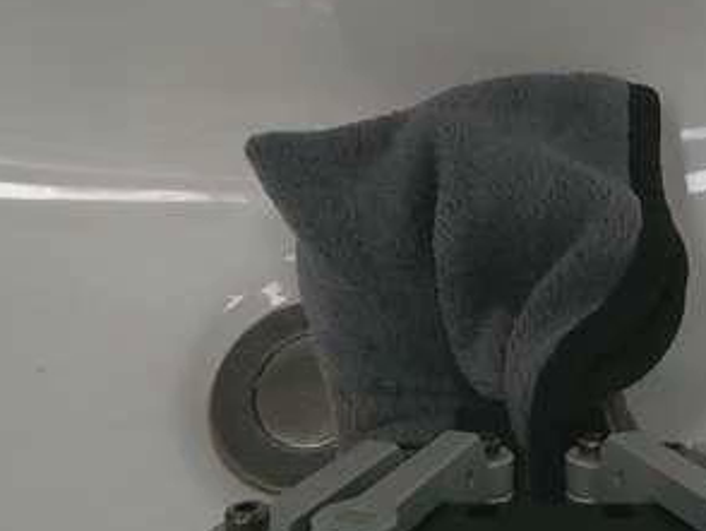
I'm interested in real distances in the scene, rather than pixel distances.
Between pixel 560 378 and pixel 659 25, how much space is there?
0.098 meters

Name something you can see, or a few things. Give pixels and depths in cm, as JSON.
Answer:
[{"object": "dark grey towel", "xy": [471, 284], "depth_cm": 18.5}]

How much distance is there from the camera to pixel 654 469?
0.462ft

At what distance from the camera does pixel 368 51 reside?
0.238 meters

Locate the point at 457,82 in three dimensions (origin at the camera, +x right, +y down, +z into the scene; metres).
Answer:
(0.027, -0.047, 0.237)

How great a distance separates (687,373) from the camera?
8.75 inches

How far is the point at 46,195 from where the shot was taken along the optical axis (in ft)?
0.928

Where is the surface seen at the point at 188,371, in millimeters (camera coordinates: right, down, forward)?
(-44, 28, 265)

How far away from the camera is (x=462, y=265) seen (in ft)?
0.609

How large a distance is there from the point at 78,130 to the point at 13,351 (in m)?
0.065

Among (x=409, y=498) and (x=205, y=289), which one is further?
(x=205, y=289)

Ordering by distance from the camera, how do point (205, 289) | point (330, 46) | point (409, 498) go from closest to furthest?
1. point (409, 498)
2. point (330, 46)
3. point (205, 289)

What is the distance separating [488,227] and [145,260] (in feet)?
0.413

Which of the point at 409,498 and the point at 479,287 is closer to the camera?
the point at 409,498

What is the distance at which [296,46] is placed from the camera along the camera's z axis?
0.243m

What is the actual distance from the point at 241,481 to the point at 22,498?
60mm

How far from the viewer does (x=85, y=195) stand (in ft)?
0.920

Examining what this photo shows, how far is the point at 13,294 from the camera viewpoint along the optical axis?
0.933 ft
